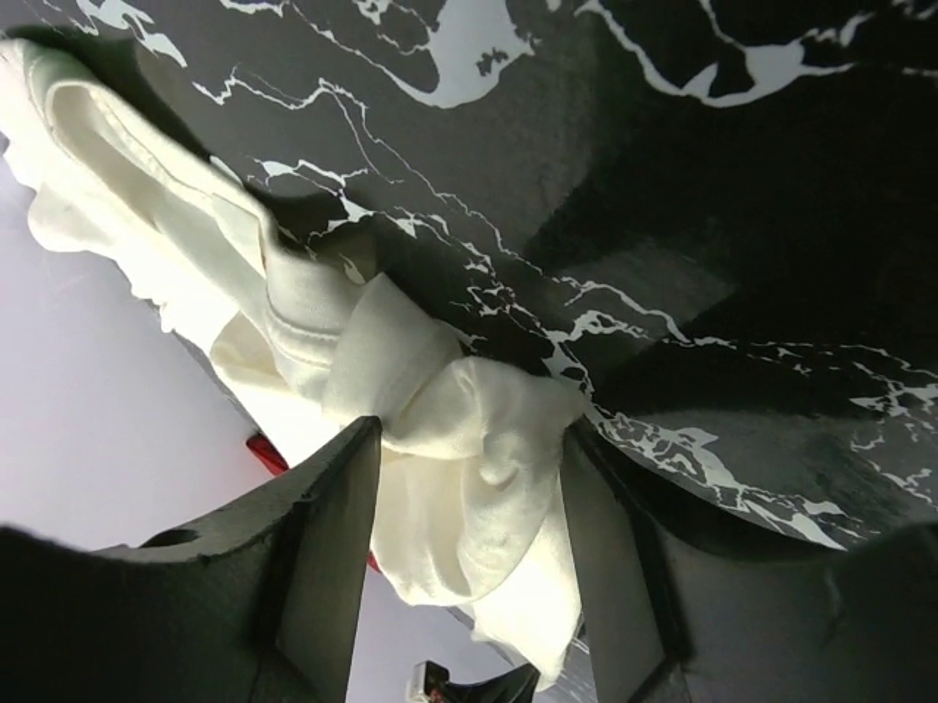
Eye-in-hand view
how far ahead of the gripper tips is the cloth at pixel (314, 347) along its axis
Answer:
0.026 m
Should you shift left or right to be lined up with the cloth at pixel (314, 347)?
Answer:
left
